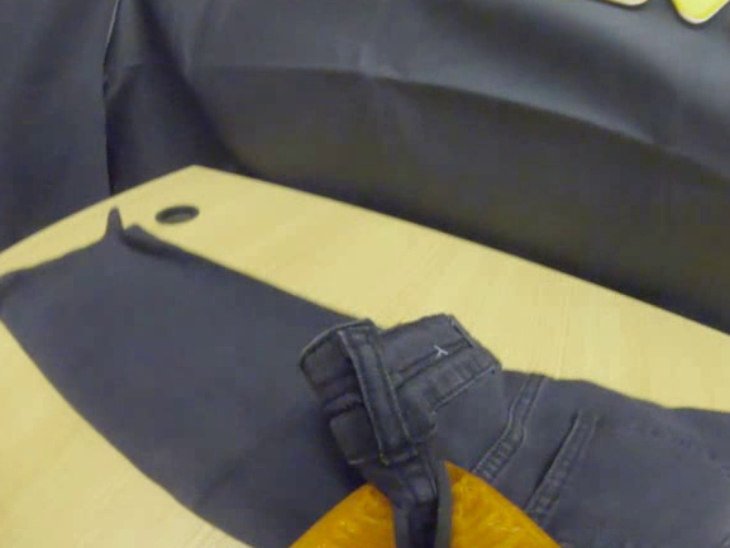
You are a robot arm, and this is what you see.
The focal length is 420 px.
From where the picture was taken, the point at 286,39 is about 16.8 inches away.
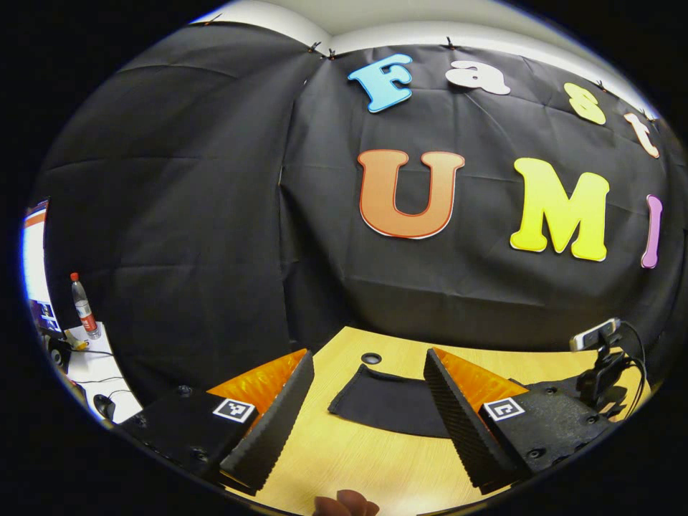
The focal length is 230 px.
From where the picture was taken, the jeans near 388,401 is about 14.5 inches away.
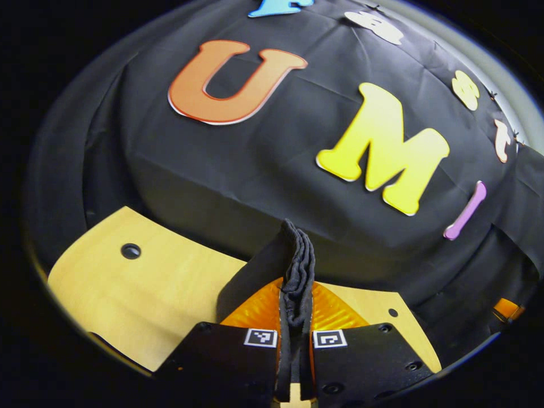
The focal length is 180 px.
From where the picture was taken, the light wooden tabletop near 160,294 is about 10.8 inches away.
